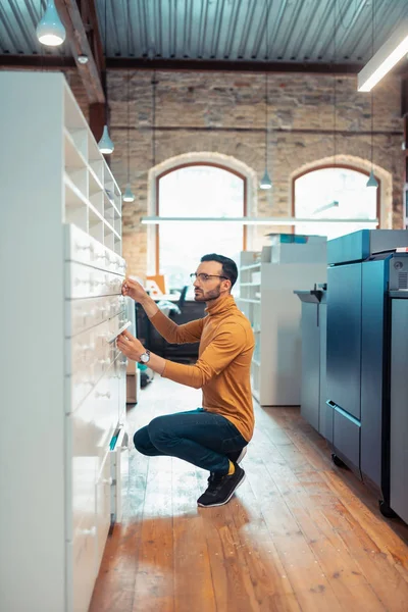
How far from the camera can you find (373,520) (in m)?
2.79

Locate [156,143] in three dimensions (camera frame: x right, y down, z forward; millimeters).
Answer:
(-823, -2824, 9805)

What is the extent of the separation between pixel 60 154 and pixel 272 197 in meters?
8.64

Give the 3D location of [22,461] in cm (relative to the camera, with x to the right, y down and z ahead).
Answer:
(-52, 45, 163)

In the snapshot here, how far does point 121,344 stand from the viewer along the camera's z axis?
2598 millimetres

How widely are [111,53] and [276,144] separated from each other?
318cm

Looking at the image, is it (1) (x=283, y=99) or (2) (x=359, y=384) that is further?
(1) (x=283, y=99)

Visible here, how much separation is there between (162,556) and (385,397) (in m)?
1.27

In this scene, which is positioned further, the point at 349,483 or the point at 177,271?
the point at 177,271

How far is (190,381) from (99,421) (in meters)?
0.60

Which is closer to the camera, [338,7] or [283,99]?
[338,7]

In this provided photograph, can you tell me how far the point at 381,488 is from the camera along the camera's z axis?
2771 millimetres

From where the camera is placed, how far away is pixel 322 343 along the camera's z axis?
4074 mm

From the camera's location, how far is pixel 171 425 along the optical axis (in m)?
2.94

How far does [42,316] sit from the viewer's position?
162 centimetres

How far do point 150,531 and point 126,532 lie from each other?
0.36 ft

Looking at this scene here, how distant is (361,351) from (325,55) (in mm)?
7856

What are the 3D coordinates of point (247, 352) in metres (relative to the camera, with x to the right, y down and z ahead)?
(0.23, 0.25, 3.03)

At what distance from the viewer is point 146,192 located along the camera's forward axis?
32.2 feet

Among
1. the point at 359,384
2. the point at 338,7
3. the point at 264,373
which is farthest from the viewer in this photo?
the point at 338,7

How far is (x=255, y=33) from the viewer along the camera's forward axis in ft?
27.9

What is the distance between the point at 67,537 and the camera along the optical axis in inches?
64.5

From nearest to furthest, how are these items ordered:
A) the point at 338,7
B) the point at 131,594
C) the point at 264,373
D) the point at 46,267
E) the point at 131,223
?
the point at 46,267 < the point at 131,594 < the point at 264,373 < the point at 338,7 < the point at 131,223
